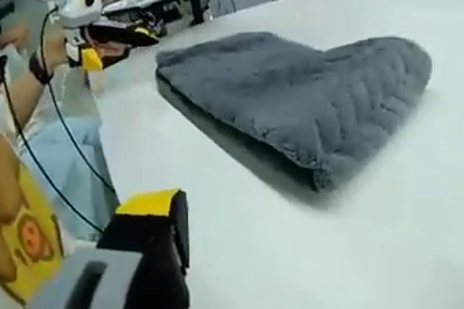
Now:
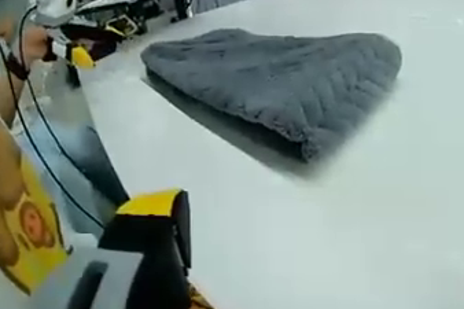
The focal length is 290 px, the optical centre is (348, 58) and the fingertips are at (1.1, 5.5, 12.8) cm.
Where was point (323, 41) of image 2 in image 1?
[349, 47]
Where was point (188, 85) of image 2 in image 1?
[198, 95]
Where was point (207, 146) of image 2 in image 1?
[214, 161]
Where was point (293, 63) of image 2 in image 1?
[315, 70]
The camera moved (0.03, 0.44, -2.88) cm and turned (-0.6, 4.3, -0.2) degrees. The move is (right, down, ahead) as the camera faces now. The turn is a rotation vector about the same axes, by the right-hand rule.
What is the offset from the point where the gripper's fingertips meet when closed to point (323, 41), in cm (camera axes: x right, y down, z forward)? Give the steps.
Same point in image 1: (349, 47)
Lens distortion: small
With the camera's turn undone = (349, 47) rotated by (0.6, -4.3, 0.2) degrees = (327, 44)
Disparity in x = 327 - 323 = 4 px, too small to triangulate
Depth ~ 34.6 cm
Right of the camera = (x - centre x) * depth / focal length = (323 - 348) * 34.6 / 290 = -3.0 cm
Down from the camera = (y - centre y) * depth / focal length = (41 - 58) * 34.6 / 290 = -2.0 cm
Offset = (right, down, depth) - fingertips = (-3.0, -2.0, 34.6) - (1.1, 5.5, 12.8) = (-4.1, -7.5, 21.8) cm
Between the fingers? no
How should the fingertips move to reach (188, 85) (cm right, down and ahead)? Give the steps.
Same point in image 1: (198, 95)
Lens distortion: too large to triangulate
Depth ~ 30.1 cm
Right of the camera ~ -18.6 cm
Down from the camera ~ 3.2 cm
Offset = (right, down, depth) - fingertips = (-18.6, 3.2, 30.1) - (1.1, 5.5, 12.8) = (-19.7, -2.3, 17.3) cm
Between the fingers? no
